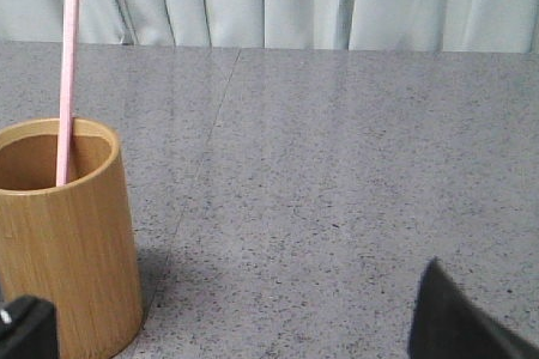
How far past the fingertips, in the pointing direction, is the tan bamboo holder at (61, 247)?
17 cm
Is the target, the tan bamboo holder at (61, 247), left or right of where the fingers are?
Left
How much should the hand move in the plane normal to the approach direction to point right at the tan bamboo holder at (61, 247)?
9 cm left; 7 cm down
